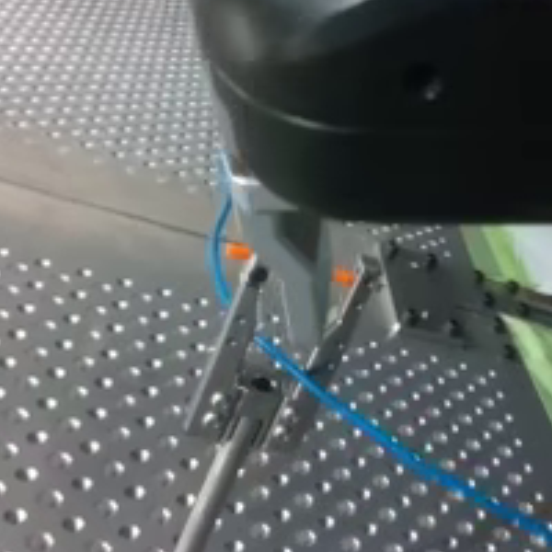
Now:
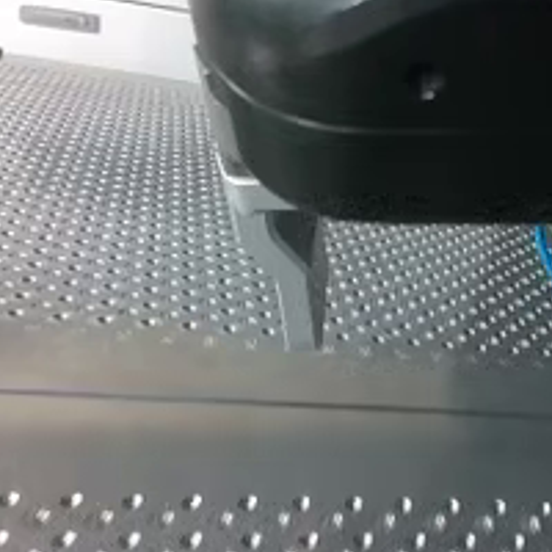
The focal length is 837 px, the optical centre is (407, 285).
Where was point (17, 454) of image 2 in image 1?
out of view
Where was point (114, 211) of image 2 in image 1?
[50, 37]
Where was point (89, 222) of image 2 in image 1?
[25, 42]
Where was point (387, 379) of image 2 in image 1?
[212, 213]
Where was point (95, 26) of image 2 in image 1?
out of view
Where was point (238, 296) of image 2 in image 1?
[123, 127]
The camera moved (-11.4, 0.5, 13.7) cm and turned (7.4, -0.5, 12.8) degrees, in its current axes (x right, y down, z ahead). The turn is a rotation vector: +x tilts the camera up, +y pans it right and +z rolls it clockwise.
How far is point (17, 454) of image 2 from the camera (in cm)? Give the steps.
Same point in image 1: out of view, so can't triangulate
Depth by eye ≈ 30.6 cm
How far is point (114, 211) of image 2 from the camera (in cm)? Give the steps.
Same point in image 1: (50, 37)
Lens distortion: small
With the camera's turn undone = (50, 37) rotated by (-7.4, 0.5, -12.8) degrees = (34, 232)
Shift in x = 34 − 114 = -80 px
Pixels from centre = 34 − 407 = -373 px
Depth = (focal length × move right − pixels from centre × move ahead) ÷ shift = (837 × (-11.4) − (-373) × 13.7) ÷ (-80) = (-9541.8 − (-5110.1)) ÷ (-80) = -4431.7 ÷ (-80) = 55.4 cm
